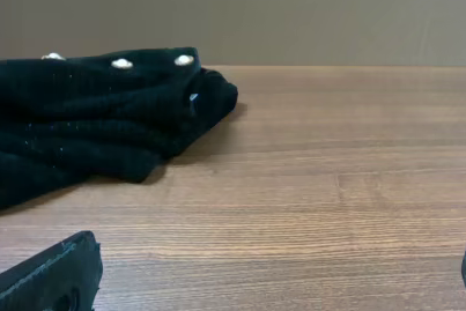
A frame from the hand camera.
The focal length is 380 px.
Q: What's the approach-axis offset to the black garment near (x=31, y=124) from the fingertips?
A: Around 9.2 in to go.
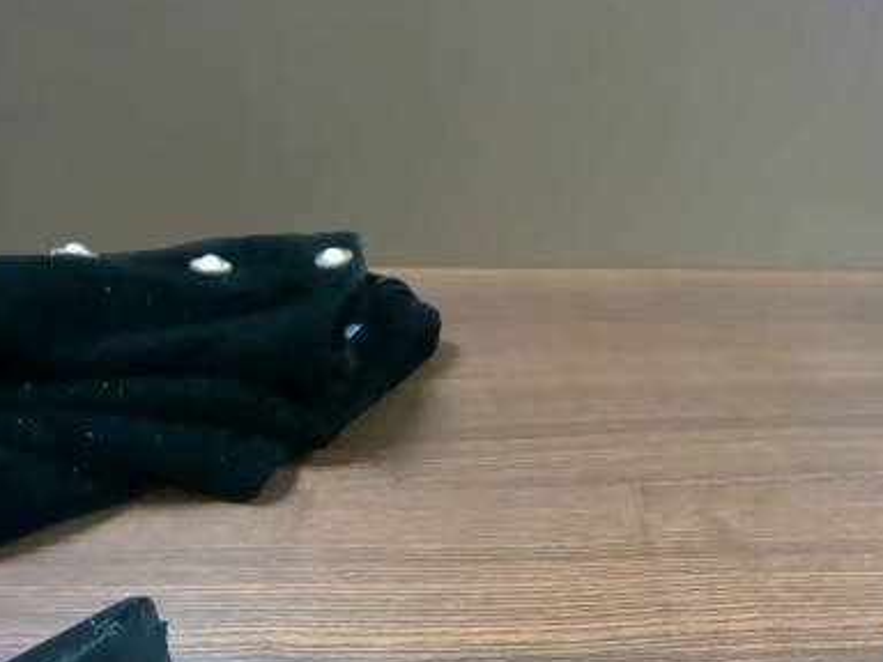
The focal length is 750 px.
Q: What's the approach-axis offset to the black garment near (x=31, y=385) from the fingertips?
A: Around 9.1 in to go.
